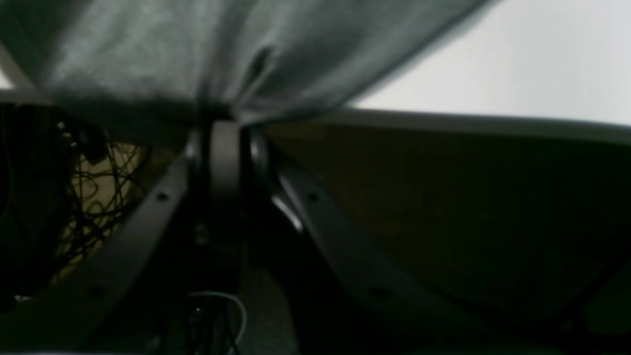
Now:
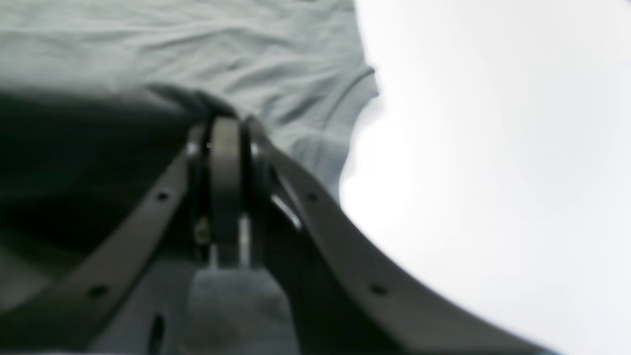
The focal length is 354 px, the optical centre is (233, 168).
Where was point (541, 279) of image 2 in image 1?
out of view
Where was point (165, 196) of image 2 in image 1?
on the gripper
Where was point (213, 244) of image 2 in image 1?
on the gripper
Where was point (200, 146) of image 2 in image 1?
on the gripper
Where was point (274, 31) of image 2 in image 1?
out of view
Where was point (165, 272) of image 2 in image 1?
on the gripper
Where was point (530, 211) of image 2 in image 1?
out of view
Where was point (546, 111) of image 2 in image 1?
out of view
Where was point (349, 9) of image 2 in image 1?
out of view
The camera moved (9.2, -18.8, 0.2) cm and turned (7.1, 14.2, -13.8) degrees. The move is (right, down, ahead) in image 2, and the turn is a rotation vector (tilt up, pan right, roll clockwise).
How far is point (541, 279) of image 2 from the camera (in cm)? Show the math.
In image 1: out of view, so can't triangulate
Estimated depth ≈ 20.9 cm
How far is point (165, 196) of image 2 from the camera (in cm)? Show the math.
In image 1: it moves with the camera, so can't triangulate
Estimated depth ≈ 8.4 cm
